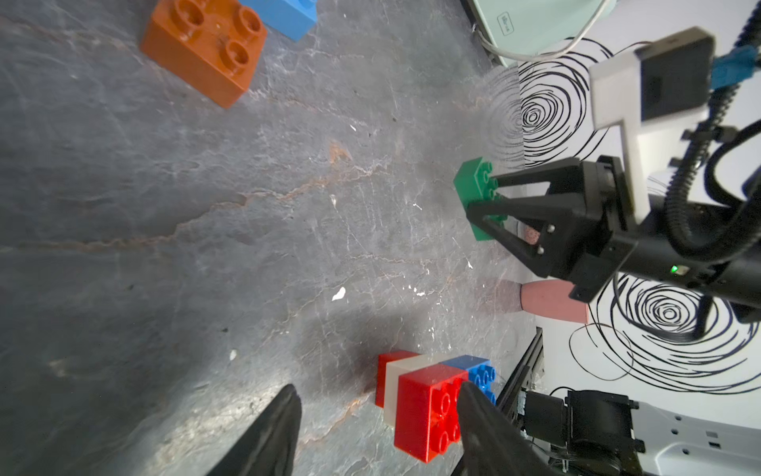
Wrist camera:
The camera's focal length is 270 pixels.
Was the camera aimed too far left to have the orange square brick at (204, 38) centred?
No.
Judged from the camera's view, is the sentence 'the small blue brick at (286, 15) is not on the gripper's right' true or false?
True.
